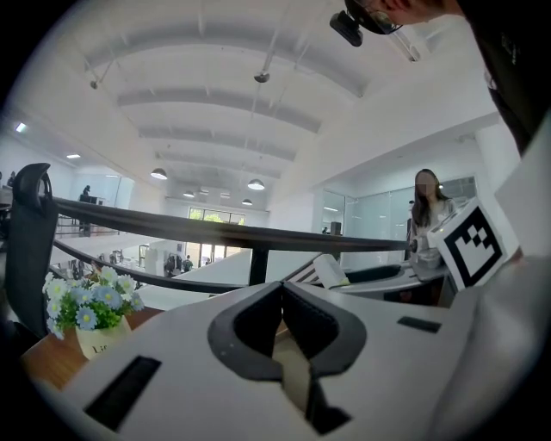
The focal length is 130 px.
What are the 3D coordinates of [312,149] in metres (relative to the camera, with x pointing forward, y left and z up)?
(3.295, -0.969, 1.958)

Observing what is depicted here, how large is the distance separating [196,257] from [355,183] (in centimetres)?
810.2

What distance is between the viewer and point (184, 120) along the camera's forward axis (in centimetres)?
274.6

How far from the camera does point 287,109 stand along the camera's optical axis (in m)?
2.580

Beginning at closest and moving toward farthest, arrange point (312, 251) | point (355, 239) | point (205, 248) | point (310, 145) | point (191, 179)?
1. point (312, 251)
2. point (355, 239)
3. point (310, 145)
4. point (191, 179)
5. point (205, 248)

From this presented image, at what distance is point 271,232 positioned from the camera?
447mm

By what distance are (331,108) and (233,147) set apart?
10.446ft

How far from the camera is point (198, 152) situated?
417.4 cm

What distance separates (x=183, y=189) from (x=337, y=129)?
664.1cm

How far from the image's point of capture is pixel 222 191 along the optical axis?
569.4cm

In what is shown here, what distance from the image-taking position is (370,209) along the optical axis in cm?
352.0

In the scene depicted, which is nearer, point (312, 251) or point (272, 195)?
point (312, 251)

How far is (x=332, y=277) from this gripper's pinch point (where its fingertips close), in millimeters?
81

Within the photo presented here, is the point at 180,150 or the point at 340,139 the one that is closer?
the point at 340,139

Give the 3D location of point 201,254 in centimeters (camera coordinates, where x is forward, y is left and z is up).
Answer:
(624.8, 405.5, -185.3)

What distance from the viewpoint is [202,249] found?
20.662 feet

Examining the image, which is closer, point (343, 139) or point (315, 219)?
point (343, 139)

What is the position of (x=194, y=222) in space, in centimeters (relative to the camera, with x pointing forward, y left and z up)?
(36.6, 26.2, -0.9)

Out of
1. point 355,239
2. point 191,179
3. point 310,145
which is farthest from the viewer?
point 191,179

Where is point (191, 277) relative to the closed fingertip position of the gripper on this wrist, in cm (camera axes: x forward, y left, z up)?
(143.2, 121.9, -76.1)

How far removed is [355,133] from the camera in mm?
1926

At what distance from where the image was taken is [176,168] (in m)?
4.677

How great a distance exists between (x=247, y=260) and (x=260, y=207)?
465.6 cm

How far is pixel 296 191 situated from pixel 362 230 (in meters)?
2.455

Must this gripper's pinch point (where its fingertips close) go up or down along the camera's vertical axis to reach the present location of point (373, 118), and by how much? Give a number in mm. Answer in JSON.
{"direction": "up", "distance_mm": 1725}

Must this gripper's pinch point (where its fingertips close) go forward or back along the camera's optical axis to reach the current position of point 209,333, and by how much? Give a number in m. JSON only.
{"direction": "back", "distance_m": 0.062}

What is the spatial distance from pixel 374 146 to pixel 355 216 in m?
2.894
